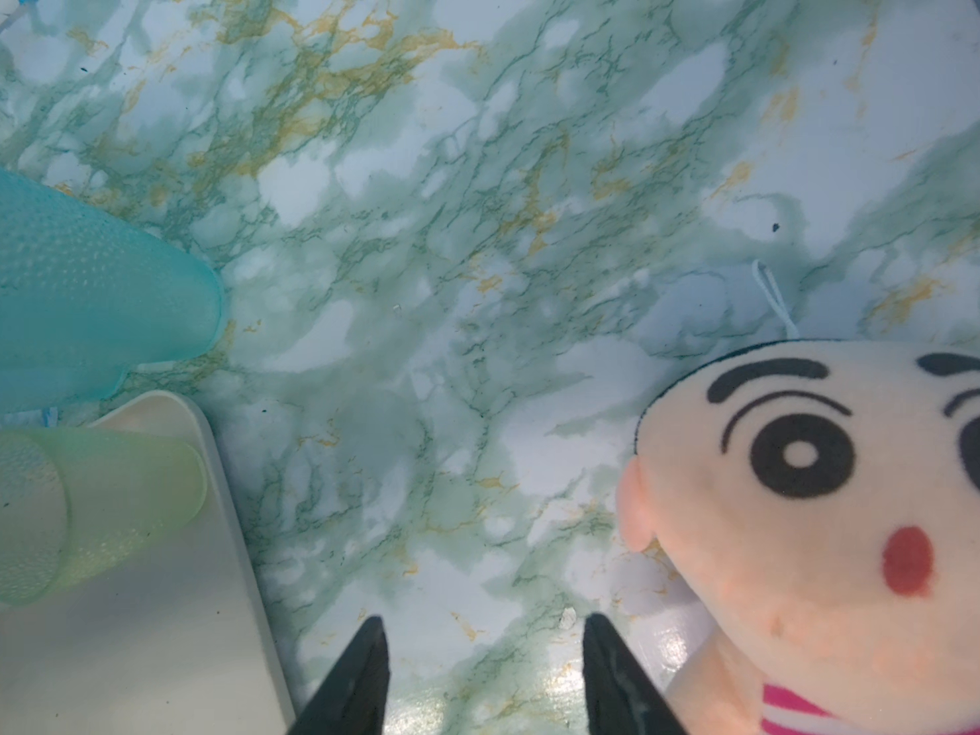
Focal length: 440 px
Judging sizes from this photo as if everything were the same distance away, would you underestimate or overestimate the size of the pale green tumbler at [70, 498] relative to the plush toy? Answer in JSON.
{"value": "underestimate"}

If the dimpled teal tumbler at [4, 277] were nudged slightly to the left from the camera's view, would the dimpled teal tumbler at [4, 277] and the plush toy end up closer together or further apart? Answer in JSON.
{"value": "further apart"}

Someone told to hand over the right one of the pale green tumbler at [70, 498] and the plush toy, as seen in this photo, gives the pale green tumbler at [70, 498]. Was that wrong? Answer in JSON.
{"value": "yes"}

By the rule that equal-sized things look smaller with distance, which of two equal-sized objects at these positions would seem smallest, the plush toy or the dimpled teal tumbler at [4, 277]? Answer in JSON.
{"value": "the dimpled teal tumbler"}

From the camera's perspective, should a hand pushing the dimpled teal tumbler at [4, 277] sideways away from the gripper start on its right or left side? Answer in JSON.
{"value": "right"}

